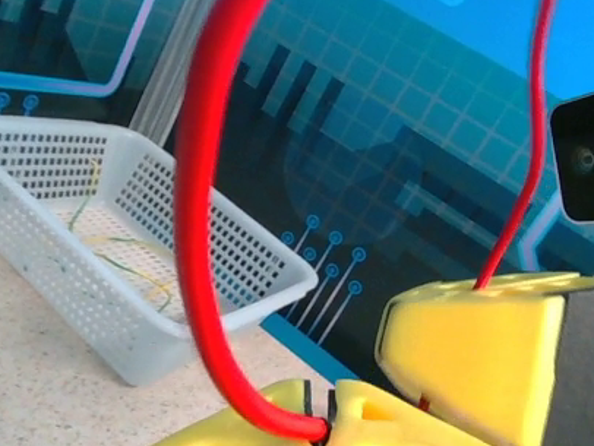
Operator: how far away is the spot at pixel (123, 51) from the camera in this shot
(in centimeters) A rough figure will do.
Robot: About 70 centimeters.
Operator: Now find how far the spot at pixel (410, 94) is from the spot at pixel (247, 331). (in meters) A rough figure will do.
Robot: About 0.34 meters.
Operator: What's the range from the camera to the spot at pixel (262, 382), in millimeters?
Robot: About 615 millimeters.
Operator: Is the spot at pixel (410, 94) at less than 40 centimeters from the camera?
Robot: Nope.
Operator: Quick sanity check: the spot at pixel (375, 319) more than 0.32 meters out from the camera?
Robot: Yep.
